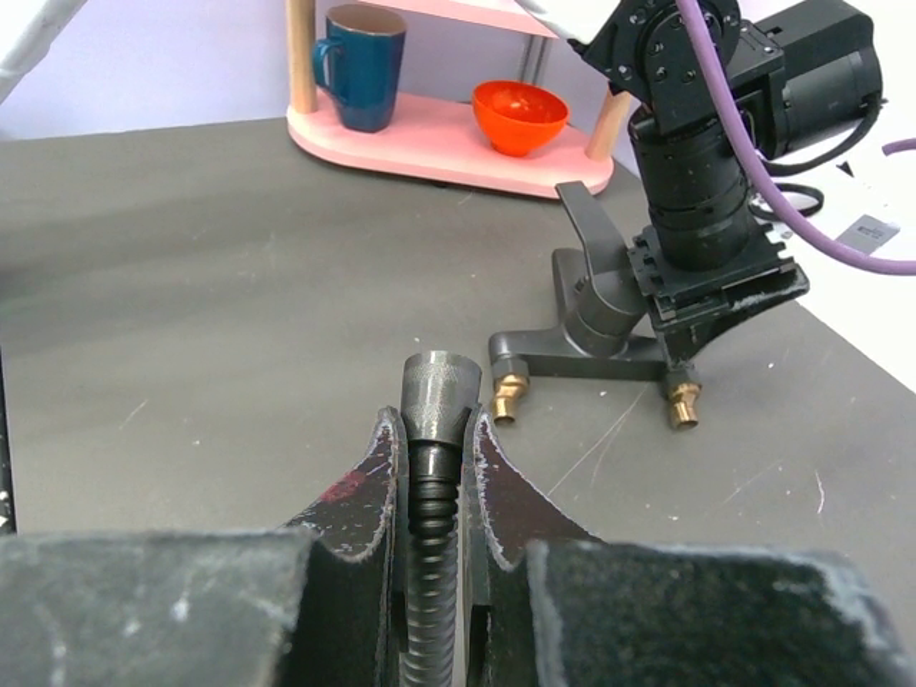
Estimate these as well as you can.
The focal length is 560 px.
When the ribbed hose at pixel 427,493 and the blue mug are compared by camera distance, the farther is the blue mug.
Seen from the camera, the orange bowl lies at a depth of 60.2 cm.
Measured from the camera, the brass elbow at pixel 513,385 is 42.6 cm away.
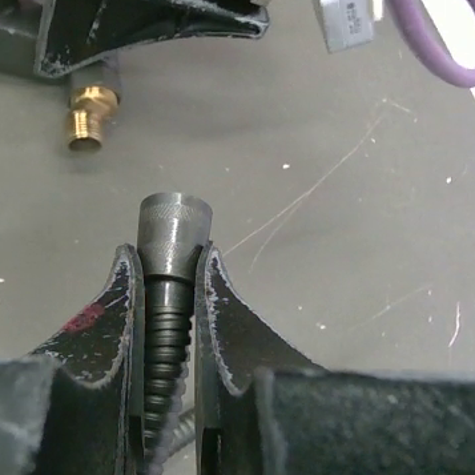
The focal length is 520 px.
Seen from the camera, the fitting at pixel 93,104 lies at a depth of 26.7 cm.
